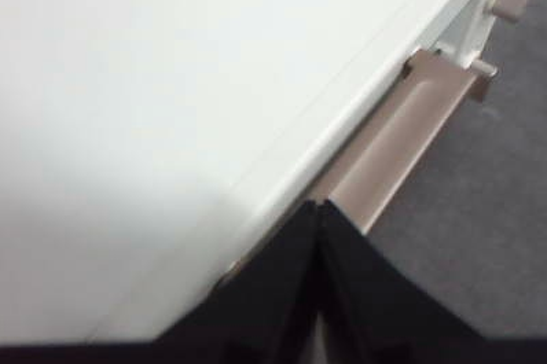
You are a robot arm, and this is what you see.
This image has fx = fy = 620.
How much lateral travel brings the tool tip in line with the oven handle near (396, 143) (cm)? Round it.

right 3 cm

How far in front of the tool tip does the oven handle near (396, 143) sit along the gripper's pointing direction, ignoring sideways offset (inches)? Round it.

approx. 4 in

